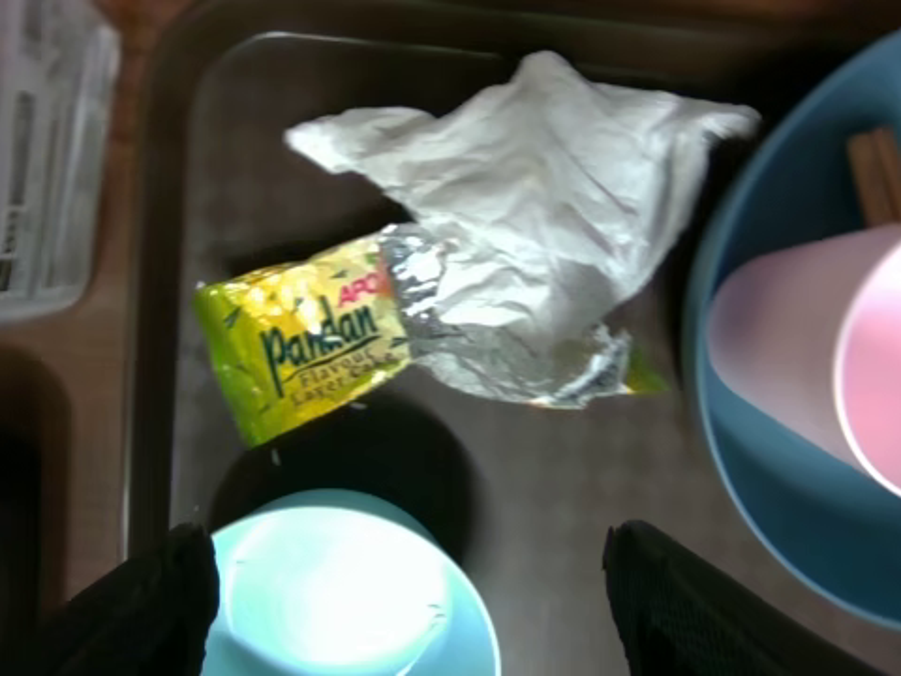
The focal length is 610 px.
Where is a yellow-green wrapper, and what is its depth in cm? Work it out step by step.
Pixel: (303, 329)
Edge pixels: (214, 370), (397, 314)
Apparent size = sqrt((397 - 214)**2 + (370 - 314)**2) = 191 px
True size ~ 6.6 cm
Depth = focal length * true size / apparent size = 610 * 6.6 / 191 = 21.1 cm
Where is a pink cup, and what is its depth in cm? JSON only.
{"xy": [845, 385], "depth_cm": 14.9}
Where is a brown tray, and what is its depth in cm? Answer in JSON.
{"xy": [517, 477], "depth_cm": 24.1}
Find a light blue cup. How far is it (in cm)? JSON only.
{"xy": [350, 599], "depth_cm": 23.4}
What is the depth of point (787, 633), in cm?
6.1
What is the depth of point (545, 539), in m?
0.244
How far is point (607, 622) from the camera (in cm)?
24.9
